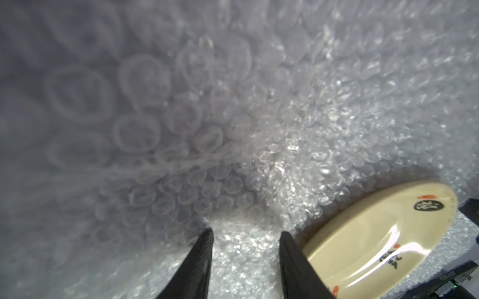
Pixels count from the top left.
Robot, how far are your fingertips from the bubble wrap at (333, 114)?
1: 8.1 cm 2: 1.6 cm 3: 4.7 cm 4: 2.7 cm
1
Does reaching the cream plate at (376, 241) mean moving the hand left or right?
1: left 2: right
2
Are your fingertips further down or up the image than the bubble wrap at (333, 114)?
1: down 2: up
1
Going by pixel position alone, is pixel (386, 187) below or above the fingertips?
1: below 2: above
2
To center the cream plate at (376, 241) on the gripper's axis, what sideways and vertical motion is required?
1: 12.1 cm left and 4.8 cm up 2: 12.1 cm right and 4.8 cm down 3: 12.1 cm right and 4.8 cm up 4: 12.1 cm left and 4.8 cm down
2
